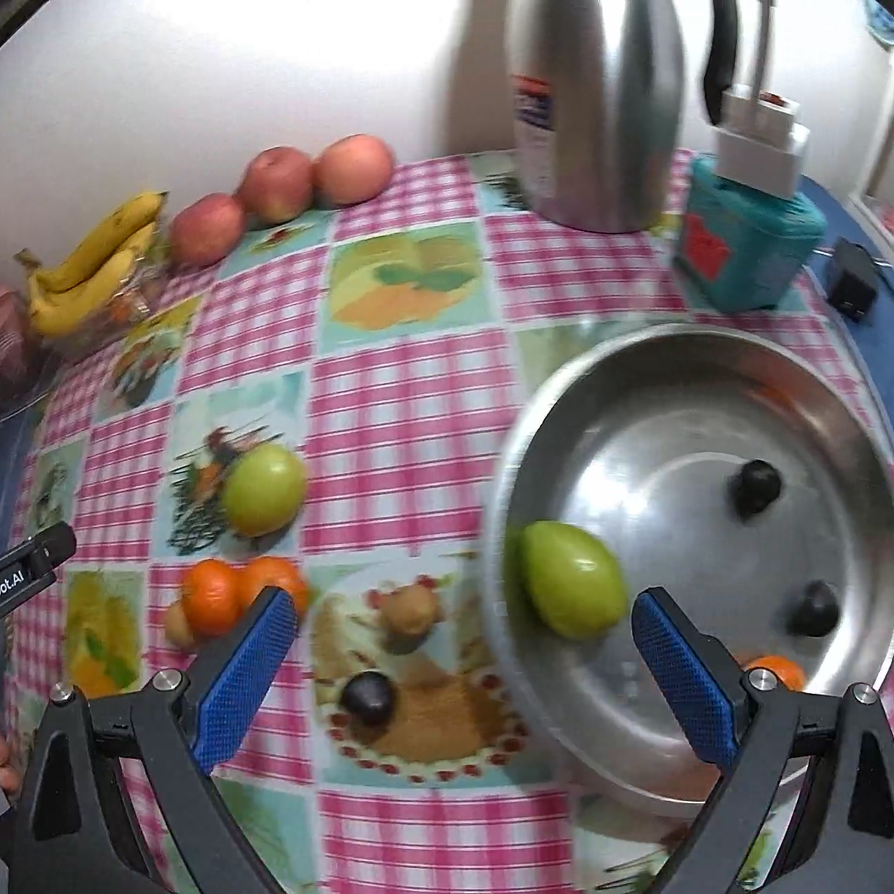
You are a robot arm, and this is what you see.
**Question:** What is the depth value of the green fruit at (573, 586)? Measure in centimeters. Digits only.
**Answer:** 15.3

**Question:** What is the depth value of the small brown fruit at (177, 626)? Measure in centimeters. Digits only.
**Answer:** 18.0

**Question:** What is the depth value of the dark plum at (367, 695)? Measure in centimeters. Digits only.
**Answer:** 15.9

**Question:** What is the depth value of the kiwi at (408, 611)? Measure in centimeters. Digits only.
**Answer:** 17.1

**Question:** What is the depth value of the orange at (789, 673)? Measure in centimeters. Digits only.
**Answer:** 12.5

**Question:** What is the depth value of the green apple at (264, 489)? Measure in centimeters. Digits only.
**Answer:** 18.7

